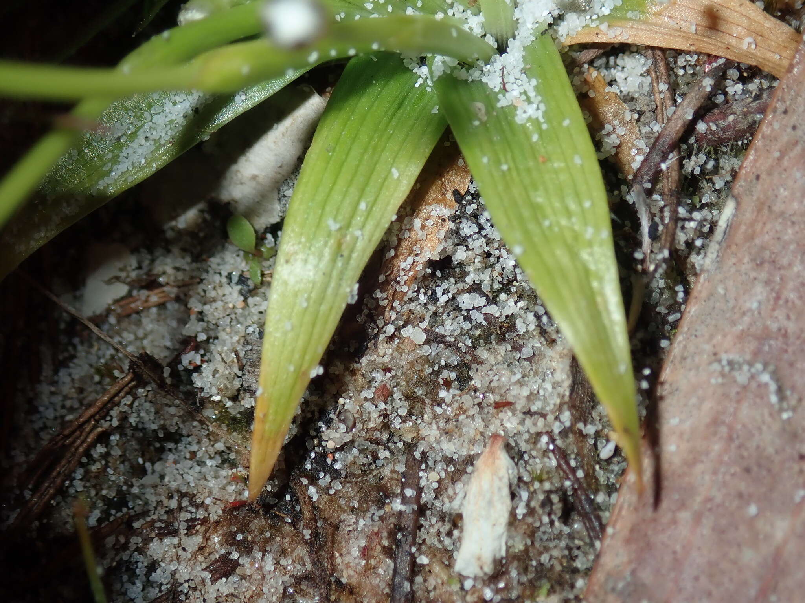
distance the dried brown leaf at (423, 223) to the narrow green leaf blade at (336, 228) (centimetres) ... 0.6
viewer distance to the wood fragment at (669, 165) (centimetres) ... 3.6
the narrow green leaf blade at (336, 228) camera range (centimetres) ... 3.4
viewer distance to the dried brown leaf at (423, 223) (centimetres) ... 3.9
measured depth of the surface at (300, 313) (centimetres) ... 3.3
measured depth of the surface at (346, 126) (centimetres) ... 3.5
